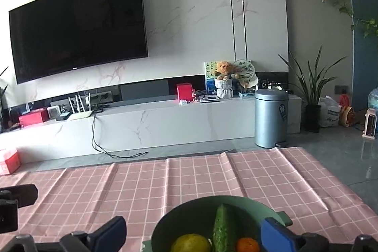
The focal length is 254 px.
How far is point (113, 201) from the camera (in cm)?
58.2
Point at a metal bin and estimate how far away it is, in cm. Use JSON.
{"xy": [270, 121], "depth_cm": 170.3}
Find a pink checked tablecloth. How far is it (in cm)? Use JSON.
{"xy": [165, 183], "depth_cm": 64.6}
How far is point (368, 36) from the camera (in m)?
1.917
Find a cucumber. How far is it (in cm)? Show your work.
Location: (223, 236)
Endpoints: (211, 241), (236, 242)
Size in pixels = sqrt((236 - 211)^2 + (242 - 241)^2) = 25 px
Real size ≈ 3.8 cm
Depth = focal length * real size / size in pixels = 254 * 3.8 / 25 = 38.6 cm
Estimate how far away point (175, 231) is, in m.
0.397
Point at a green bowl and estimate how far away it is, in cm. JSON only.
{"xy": [185, 213], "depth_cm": 41.7}
